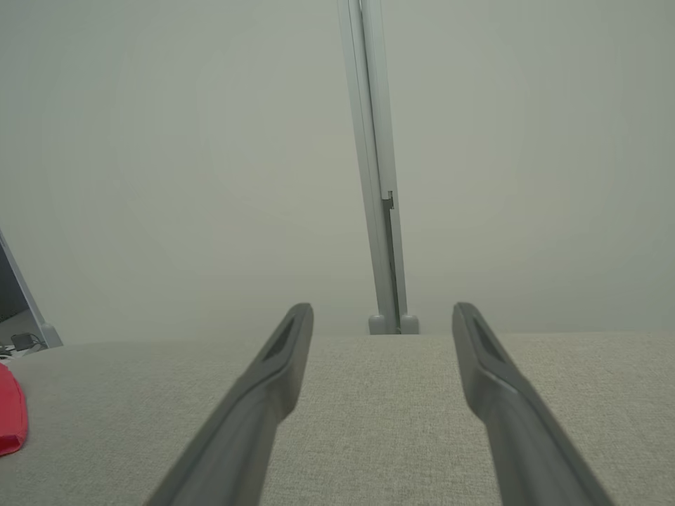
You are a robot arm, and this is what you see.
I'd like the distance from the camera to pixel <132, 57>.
About 73.6 centimeters
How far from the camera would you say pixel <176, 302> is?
About 86.7 centimeters
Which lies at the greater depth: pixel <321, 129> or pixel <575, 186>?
Pixel <321, 129>
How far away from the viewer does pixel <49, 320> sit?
About 100.1 centimeters
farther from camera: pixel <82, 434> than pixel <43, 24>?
No
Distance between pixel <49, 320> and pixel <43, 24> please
About 71.7 centimeters
